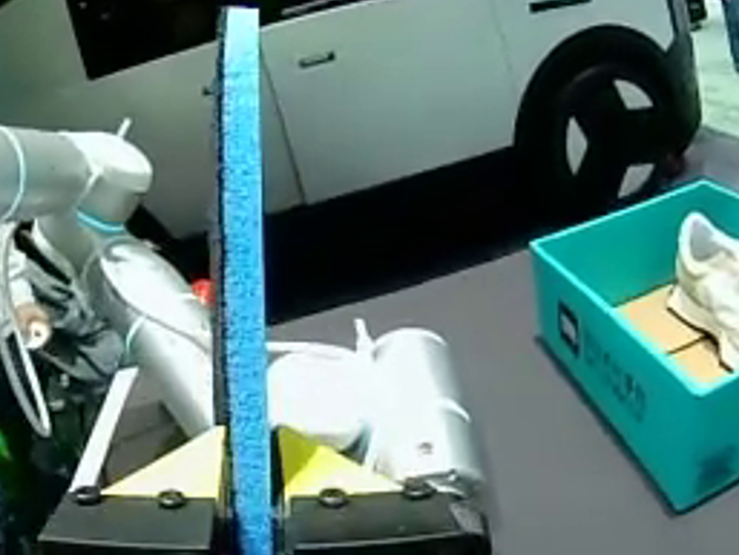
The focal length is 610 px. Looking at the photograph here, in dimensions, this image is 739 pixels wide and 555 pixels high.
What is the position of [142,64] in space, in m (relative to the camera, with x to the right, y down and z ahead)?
(-0.968, -0.921, 2.392)

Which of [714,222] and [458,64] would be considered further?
[458,64]

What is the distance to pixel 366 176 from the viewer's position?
2727 millimetres

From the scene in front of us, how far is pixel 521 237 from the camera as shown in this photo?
2906 millimetres

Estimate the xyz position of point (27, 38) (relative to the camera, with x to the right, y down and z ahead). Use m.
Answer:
(-1.506, -1.061, 2.259)

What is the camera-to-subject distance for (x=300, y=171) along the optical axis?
2.667 metres

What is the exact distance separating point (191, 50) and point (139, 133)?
17.27 inches

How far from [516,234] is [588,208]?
43.6cm

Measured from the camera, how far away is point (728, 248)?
0.645 metres

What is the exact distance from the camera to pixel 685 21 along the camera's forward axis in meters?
2.809

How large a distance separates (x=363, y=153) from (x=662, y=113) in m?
1.637

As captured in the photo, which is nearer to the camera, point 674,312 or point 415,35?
point 674,312

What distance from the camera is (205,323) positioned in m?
0.630

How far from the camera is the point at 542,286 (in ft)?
2.473

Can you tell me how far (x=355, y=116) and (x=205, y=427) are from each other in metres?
2.214

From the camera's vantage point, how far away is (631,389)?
0.553 meters

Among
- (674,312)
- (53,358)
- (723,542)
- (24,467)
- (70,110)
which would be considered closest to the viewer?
(723,542)

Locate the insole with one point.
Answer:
[242, 297]
